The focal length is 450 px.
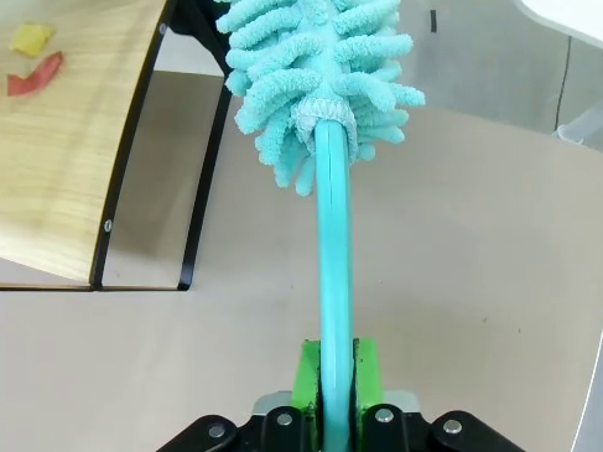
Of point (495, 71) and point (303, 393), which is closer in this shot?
point (303, 393)

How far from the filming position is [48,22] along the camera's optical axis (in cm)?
28.0

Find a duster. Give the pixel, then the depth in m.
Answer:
(313,27), 0.135 m

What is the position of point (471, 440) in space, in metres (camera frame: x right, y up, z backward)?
(0.038, -0.048, -0.089)

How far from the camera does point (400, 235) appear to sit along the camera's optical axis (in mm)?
370

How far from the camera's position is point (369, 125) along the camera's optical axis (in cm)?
14.4

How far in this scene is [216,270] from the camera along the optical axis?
40.0 centimetres

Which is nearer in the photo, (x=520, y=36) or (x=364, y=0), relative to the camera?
(x=364, y=0)

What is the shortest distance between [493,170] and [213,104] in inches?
10.46

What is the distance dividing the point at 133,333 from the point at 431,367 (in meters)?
0.277

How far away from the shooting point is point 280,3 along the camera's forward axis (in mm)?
137

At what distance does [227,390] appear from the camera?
38.4cm

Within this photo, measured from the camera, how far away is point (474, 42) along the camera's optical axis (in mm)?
1258

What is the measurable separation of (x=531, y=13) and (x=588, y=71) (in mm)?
1071

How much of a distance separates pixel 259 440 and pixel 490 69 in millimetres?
1391

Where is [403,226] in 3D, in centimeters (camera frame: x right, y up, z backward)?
(8.5, 0.0, -37.1)

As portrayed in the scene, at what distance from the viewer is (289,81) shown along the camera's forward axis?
0.131m

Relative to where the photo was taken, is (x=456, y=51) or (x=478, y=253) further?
(x=456, y=51)
